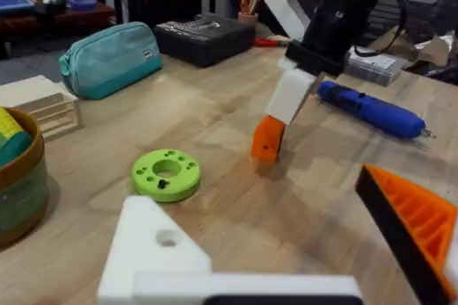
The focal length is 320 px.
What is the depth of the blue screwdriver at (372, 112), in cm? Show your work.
Physical size ≈ 4.4 cm
Edges: (369, 123), (378, 99)
Size in pixels = √((378 − 369)² + (123 − 99)²) = 26 px
Distance = focal length × physical size / size in pixels = 320 × 4.4 / 26 = 54.2 cm
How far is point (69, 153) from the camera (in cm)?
45.8
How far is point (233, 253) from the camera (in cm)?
34.4
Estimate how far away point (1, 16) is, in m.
1.244
